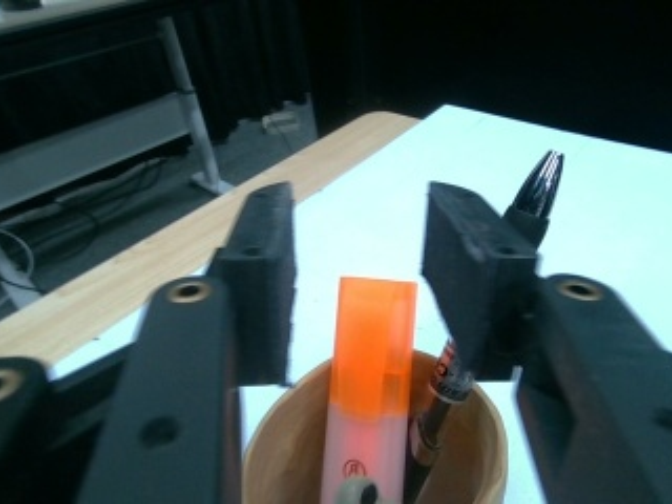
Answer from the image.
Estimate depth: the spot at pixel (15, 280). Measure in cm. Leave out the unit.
133.7
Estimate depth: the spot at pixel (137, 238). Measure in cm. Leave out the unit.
157.0
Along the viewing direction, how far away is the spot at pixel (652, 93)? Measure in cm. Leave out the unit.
65.2
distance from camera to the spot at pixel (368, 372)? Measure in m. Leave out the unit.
0.131
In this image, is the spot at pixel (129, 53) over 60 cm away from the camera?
Yes.
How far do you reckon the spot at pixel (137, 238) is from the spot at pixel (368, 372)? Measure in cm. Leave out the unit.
160.1
